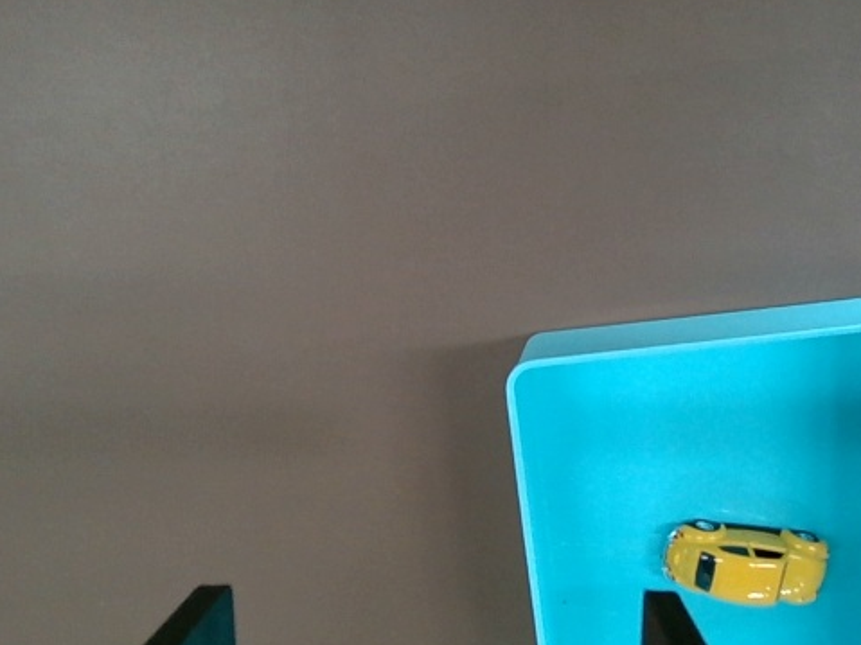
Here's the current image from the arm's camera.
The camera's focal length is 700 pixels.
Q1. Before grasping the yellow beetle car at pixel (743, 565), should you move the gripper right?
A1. yes

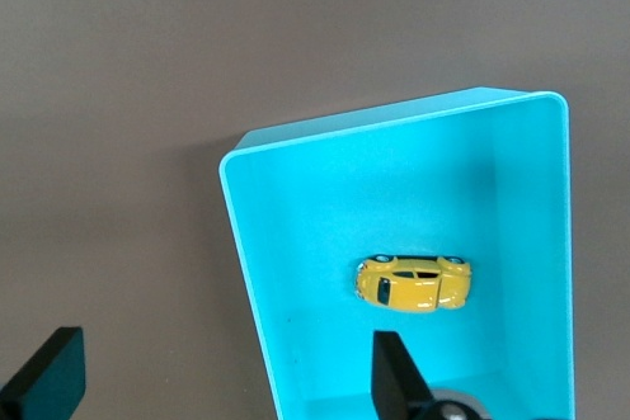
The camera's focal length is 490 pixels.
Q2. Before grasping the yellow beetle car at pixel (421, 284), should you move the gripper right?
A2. yes

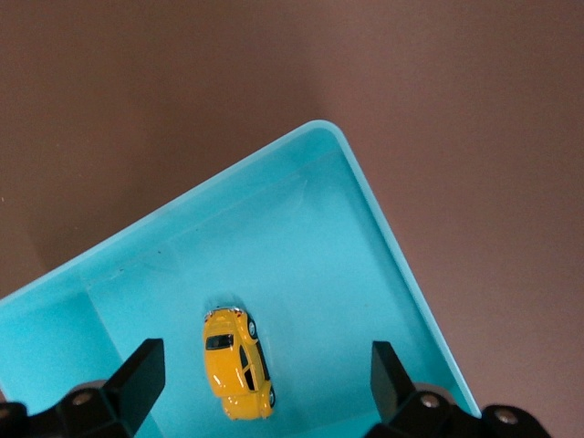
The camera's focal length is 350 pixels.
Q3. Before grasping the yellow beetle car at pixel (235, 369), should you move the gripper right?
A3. no

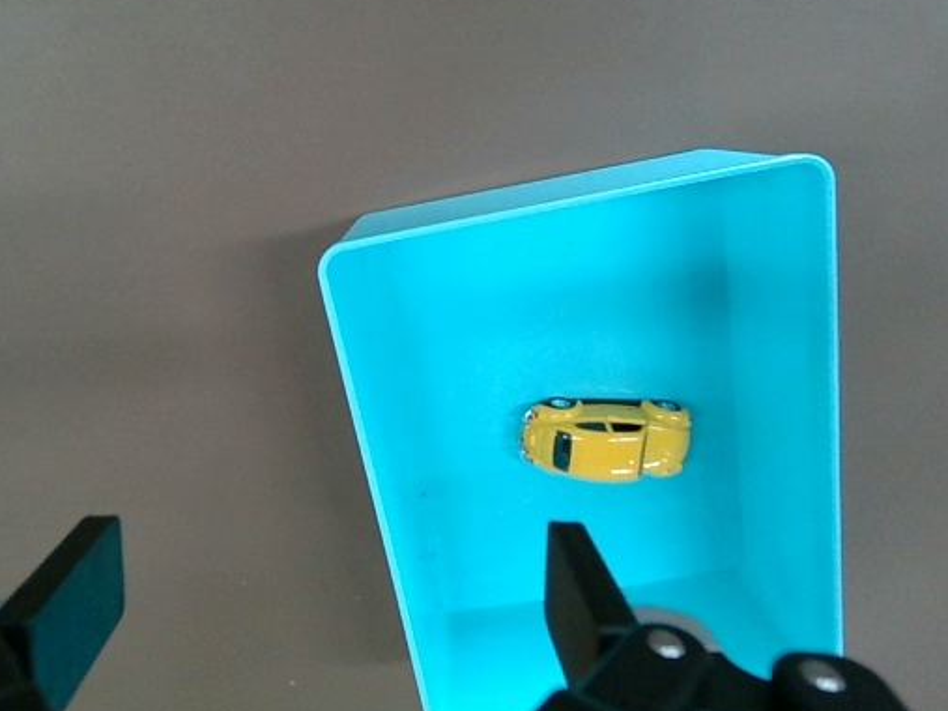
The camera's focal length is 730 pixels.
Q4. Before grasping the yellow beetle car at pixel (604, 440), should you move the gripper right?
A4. yes

